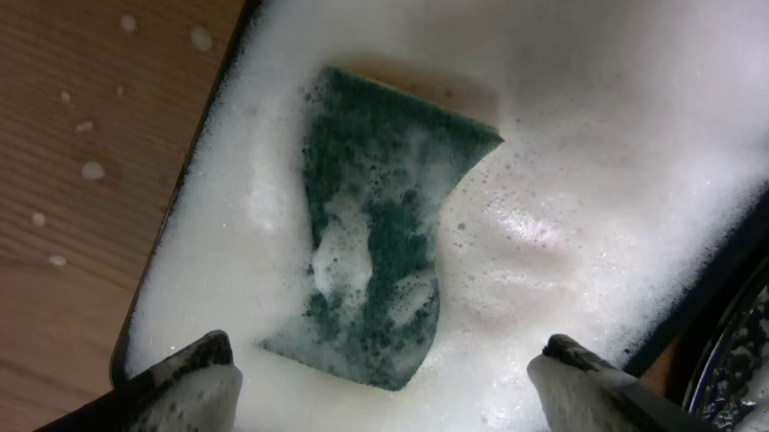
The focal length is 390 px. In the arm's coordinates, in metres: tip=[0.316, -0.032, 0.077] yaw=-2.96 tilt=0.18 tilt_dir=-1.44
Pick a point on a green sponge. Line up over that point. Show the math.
Green sponge: pixel (374, 228)
Where the gripper would land: (383, 262)
Gap right in the picture ≈ -0.004 m
Gap up in the picture ≈ 0.014 m
Picture right, in the arm's axes = (cos(yaw), sin(yaw)) = (cos(-2.96), sin(-2.96)) = (-0.984, -0.181)
Picture up, in the arm's axes = (-sin(yaw), cos(yaw)) = (0.181, -0.984)
Move = gap right × picture right + gap up × picture up = -0.004 × (-0.984, -0.181) + 0.014 × (0.181, -0.984) = (0.006, -0.013) m
Target = tip + move = (0.316, -0.032) + (0.006, -0.013) = (0.322, -0.045) m
Length of the move = √(0.006² + (-0.013)²) = 0.014 m
Lined up already (within 0.02 m)? 0.014 < 0.02, so yes
